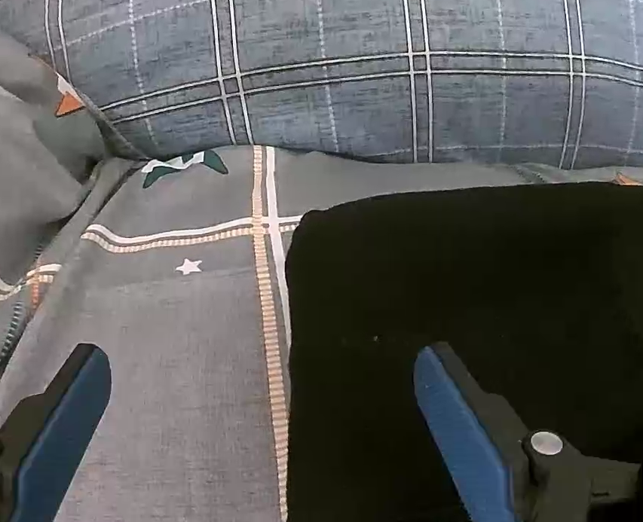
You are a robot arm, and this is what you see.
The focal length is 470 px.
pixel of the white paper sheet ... can't see any white paper sheet
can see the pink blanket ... no
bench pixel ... not in frame
